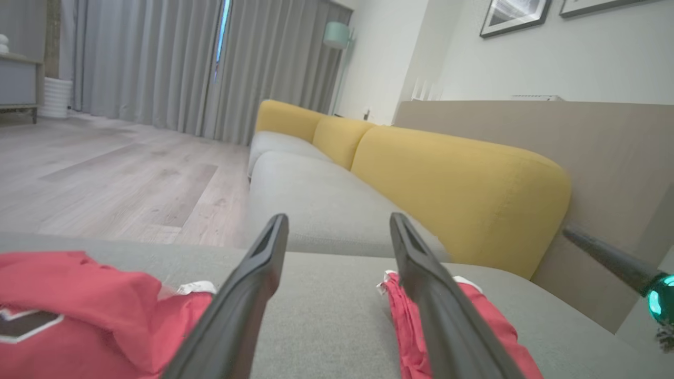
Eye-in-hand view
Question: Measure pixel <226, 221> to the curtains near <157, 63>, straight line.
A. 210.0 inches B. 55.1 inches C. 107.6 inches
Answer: C

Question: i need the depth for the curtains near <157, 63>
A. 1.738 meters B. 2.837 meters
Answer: B

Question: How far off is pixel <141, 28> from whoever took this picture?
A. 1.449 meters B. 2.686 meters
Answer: B

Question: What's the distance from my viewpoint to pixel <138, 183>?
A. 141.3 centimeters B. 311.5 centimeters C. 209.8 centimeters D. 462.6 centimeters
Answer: A

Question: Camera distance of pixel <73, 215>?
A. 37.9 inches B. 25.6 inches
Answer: A

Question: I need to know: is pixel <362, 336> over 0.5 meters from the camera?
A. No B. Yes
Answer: A

